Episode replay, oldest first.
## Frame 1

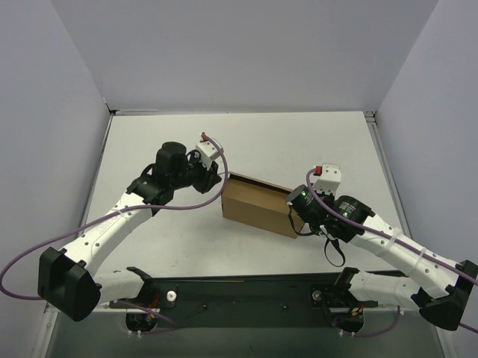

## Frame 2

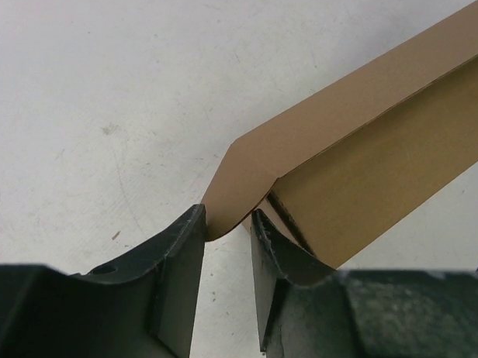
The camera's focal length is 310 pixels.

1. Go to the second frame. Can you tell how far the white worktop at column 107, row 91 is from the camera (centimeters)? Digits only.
38.2
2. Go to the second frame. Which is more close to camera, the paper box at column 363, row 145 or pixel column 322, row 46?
paper box at column 363, row 145
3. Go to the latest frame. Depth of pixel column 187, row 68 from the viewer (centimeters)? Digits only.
39.0
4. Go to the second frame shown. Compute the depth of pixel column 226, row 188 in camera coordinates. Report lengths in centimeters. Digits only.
15.1
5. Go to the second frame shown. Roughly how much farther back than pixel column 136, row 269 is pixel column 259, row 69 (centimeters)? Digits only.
31.7
